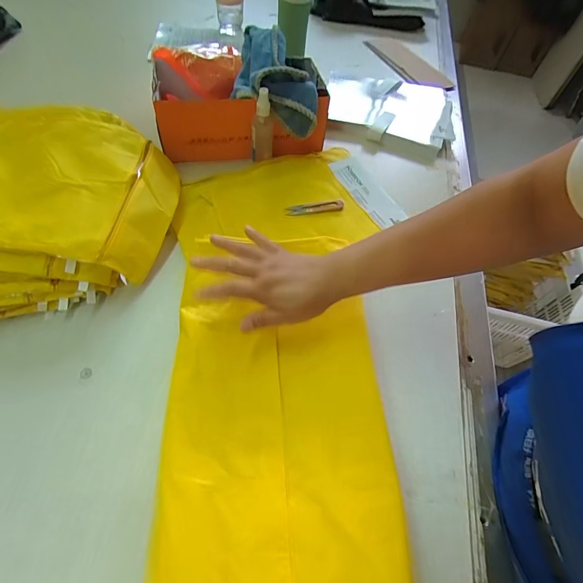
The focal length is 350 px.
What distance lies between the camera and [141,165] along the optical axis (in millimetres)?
531

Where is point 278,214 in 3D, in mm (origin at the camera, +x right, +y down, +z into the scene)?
(-22, -133, 609)

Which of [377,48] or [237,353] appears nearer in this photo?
[237,353]

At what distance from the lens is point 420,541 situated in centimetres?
37.2

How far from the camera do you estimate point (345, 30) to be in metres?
1.147

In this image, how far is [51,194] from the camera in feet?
1.612

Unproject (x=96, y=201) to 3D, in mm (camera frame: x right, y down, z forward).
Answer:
(-270, -125, 489)

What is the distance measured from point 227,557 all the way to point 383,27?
149.1 cm

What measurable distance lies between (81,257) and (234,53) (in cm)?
50.0

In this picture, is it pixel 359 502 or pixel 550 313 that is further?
pixel 550 313

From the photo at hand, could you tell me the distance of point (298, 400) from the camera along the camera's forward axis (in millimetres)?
375

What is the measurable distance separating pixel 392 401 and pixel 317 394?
0.128 metres

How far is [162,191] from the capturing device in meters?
0.530

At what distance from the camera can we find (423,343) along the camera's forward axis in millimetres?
490

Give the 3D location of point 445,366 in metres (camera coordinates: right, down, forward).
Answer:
(0.207, 0.101, 0.474)

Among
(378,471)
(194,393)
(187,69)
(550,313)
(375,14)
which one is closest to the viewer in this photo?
(378,471)

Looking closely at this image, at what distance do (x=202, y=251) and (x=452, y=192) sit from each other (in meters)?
0.544

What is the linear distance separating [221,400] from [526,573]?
1.143 feet

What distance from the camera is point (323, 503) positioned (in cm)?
31.2

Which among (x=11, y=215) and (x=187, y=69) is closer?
(x=11, y=215)

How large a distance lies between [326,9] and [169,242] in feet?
3.604

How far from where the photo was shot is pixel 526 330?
1.200 meters

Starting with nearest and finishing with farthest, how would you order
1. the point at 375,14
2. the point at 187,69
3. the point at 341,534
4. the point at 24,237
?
the point at 341,534 → the point at 24,237 → the point at 187,69 → the point at 375,14
